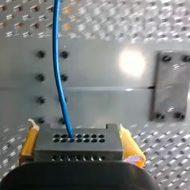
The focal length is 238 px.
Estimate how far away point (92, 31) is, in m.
0.313
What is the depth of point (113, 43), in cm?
31.9
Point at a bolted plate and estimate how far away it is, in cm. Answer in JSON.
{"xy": [172, 86], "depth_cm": 33.7}
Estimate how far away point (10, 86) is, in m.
0.317
